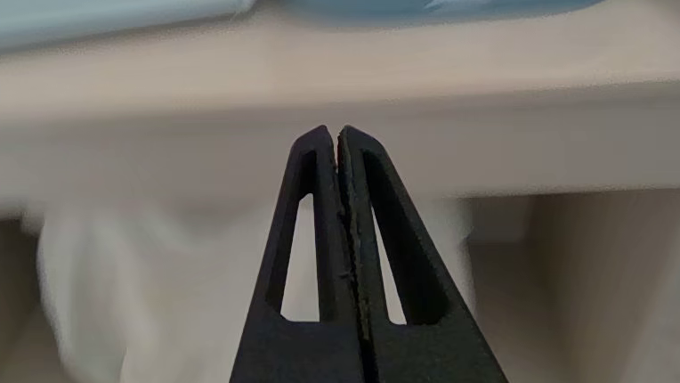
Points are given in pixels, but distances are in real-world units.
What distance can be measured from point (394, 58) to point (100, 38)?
0.887 feet

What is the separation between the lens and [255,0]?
1.736ft

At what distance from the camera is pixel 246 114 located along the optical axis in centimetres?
42.7

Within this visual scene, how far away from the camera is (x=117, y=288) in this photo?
68.9 centimetres

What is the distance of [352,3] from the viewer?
502 millimetres

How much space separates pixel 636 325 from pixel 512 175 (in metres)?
0.285

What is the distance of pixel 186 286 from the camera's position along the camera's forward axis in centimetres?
68.1

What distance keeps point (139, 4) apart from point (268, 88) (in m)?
0.179

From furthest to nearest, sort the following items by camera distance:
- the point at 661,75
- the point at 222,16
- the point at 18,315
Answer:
the point at 18,315 > the point at 222,16 > the point at 661,75

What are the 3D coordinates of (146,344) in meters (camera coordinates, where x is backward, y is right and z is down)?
(-0.725, -0.247, 0.194)

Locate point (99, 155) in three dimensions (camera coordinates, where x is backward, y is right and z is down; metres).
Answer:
(-0.453, -0.194, -0.029)

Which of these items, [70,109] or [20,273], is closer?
[70,109]

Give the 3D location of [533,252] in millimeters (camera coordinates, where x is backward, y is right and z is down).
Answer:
(-930, 296, 94)

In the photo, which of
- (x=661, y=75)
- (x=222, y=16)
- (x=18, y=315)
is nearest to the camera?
(x=661, y=75)

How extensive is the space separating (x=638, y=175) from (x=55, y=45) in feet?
1.677

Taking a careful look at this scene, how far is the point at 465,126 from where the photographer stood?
0.439 metres

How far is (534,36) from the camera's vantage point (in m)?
0.473

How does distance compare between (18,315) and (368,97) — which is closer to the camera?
(368,97)

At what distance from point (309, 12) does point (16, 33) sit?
0.268 metres

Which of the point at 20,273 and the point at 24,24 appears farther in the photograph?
the point at 20,273

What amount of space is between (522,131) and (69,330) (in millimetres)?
591

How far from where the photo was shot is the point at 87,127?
433 mm

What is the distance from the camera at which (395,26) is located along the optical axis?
1.637 ft
